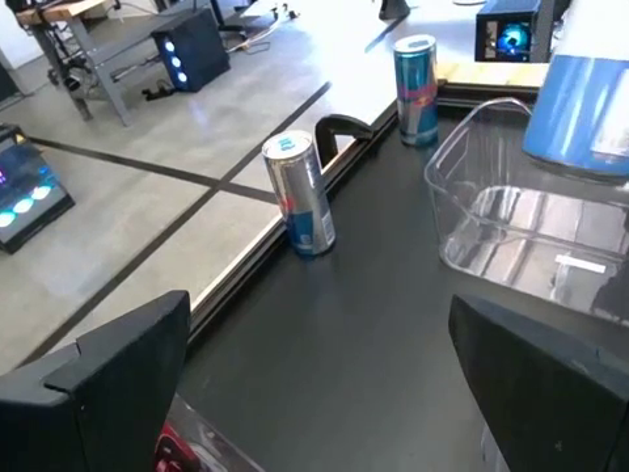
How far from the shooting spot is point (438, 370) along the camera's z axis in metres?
0.368

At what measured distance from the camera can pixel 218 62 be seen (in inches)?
134.25

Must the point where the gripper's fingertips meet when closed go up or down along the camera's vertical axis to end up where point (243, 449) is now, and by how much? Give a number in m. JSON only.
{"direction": "down", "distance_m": 0.159}

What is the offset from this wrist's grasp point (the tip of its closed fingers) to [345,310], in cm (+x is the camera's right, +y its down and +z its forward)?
(2.8, 5.5, 32.5)

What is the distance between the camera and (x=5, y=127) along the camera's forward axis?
2.099 m

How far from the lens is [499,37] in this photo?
1971 mm

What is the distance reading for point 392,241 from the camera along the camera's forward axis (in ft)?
1.612

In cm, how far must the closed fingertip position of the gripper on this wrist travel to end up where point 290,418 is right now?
28.7

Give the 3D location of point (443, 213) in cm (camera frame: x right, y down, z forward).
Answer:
(11.6, -2.1, 39.4)

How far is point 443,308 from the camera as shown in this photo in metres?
0.411

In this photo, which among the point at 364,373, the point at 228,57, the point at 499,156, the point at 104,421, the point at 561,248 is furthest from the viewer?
the point at 228,57

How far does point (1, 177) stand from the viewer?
2.074m

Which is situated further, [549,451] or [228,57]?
[228,57]

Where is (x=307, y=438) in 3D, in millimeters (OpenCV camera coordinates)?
(-6, 166, 346)

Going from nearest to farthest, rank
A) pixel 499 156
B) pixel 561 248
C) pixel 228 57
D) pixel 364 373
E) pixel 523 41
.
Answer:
pixel 364 373 < pixel 561 248 < pixel 499 156 < pixel 523 41 < pixel 228 57

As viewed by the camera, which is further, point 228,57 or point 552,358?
point 228,57

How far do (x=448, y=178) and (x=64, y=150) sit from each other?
132.19 inches

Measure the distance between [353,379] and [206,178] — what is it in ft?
6.888

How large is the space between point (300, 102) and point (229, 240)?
128.6cm

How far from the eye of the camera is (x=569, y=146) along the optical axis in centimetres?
22.9

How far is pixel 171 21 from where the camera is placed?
313.3 cm

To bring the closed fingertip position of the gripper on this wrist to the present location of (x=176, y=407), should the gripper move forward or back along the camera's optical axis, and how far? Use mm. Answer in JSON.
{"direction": "forward", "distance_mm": 192}

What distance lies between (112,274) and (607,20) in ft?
6.606

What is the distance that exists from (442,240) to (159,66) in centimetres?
369.3

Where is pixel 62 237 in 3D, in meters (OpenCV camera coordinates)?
(-1.368, 0.011, 2.197)

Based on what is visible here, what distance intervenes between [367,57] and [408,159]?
9.153 feet

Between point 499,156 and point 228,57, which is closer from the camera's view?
point 499,156
